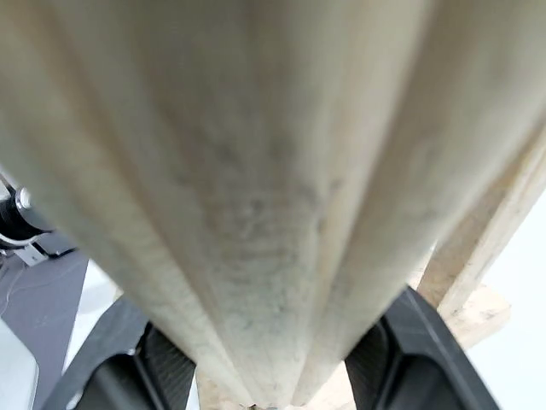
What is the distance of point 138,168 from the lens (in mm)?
39

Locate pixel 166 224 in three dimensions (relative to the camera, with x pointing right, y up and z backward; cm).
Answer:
(-1.8, -0.1, -4.5)

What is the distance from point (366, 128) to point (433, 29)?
0.01 meters

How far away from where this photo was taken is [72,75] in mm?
34

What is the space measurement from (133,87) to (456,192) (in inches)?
2.00

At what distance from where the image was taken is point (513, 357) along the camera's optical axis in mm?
183

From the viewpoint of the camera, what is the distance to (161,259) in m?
0.05

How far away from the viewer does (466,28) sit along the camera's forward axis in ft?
0.10

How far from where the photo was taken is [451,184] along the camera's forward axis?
41mm

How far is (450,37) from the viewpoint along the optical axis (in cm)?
3.2

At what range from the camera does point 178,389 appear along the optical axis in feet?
0.22

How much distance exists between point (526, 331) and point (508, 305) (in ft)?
0.07

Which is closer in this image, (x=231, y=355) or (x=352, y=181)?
(x=352, y=181)

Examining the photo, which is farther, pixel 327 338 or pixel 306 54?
pixel 327 338

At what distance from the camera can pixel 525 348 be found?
7.27 inches

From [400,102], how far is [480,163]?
0.056 ft

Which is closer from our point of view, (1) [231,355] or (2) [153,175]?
(2) [153,175]

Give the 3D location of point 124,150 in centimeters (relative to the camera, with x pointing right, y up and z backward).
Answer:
(-2.1, 1.0, -3.8)

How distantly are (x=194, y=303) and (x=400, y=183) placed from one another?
1.84 inches

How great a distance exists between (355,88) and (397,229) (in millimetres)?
25

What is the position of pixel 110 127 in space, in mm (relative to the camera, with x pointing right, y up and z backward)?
(-22, 13, -36)
